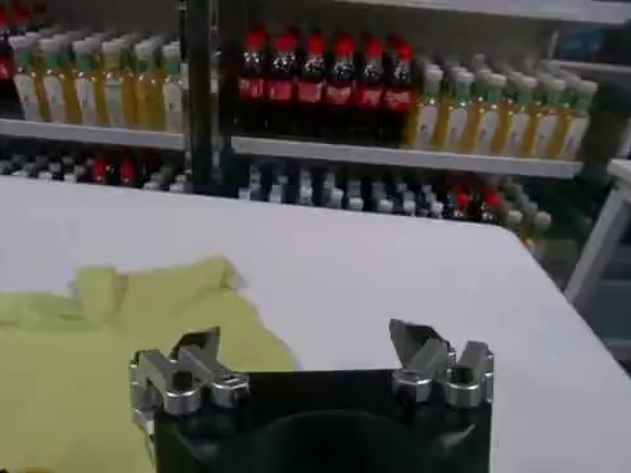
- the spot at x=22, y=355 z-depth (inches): 12.3
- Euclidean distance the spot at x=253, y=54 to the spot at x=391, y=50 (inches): 12.8
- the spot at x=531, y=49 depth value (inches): 51.3
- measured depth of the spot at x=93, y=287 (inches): 15.3
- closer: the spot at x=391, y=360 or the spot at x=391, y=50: spot at x=391, y=360
